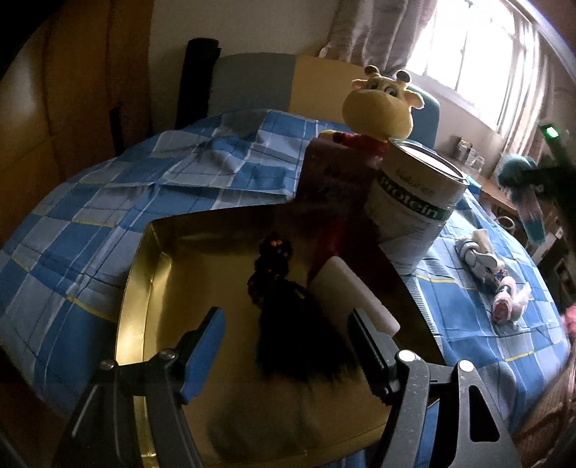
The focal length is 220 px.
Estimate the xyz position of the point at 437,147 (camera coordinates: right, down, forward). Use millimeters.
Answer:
(995, -687, 1085)

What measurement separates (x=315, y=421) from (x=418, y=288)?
0.225 meters

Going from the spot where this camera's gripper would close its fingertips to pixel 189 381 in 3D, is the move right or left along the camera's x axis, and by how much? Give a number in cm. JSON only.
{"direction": "left", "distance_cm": 3.5}

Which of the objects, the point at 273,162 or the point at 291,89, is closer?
the point at 273,162

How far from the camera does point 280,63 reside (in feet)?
2.287

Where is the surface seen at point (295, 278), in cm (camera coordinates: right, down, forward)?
(1.1, 3.3, 27.0)

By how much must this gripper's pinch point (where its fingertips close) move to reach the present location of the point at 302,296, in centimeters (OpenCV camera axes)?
(1.8, 1.4, 10.6)

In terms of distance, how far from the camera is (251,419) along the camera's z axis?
15.0 cm

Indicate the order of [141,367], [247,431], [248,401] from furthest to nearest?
[248,401] > [247,431] > [141,367]

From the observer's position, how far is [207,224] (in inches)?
10.98

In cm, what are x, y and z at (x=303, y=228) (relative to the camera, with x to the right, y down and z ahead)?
(2.4, -3.2, 31.1)

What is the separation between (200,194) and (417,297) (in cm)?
39.6

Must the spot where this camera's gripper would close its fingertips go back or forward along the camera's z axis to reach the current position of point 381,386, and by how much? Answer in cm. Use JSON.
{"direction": "back", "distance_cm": 6.5}

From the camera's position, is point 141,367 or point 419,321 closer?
point 141,367

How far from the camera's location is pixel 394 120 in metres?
0.236

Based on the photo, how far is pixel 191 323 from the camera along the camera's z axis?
212 millimetres

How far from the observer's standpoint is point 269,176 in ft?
1.455

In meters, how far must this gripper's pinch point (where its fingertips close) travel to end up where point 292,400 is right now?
0.107

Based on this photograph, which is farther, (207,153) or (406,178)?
(207,153)

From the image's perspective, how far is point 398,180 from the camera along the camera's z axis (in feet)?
0.739

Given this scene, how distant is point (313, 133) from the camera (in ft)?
2.046

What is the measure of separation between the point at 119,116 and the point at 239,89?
0.631m

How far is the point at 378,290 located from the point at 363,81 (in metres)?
0.331

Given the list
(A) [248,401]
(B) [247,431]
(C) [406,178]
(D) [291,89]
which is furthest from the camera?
(D) [291,89]

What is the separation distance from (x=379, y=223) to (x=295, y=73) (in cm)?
85.6

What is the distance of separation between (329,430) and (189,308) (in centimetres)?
19.1

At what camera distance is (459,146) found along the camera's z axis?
1024 millimetres
